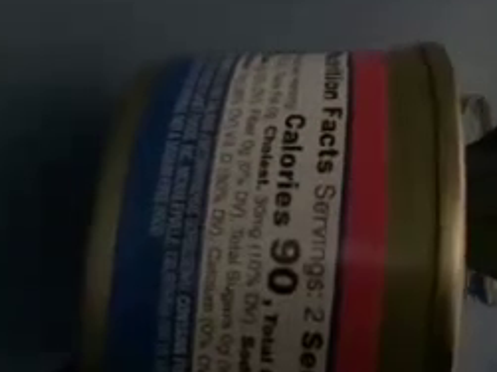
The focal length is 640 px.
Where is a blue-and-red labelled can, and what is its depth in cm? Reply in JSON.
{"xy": [278, 244], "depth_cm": 7.5}
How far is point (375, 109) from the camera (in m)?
0.081
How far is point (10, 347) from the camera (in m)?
0.124
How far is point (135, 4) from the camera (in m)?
0.135
